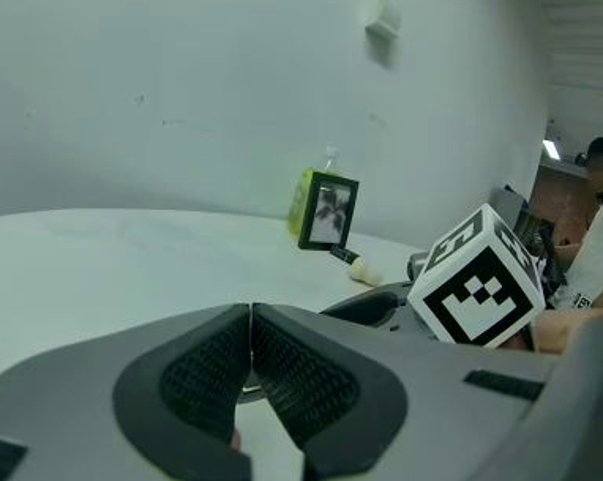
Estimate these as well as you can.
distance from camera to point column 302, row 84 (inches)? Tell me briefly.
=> Point column 302, row 84 is at a depth of 18.8 in.
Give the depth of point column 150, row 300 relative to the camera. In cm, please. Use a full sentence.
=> From where the picture was taken, point column 150, row 300 is about 23.8 cm away.
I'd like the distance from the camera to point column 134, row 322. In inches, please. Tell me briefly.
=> Point column 134, row 322 is at a depth of 8.1 in.
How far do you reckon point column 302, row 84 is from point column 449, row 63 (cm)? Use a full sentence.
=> The segment joining point column 302, row 84 and point column 449, row 63 has a length of 61.7 cm.
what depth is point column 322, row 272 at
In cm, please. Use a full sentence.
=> From the viewpoint of this photo, point column 322, row 272 is 43.3 cm away.
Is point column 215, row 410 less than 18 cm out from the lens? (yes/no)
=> Yes
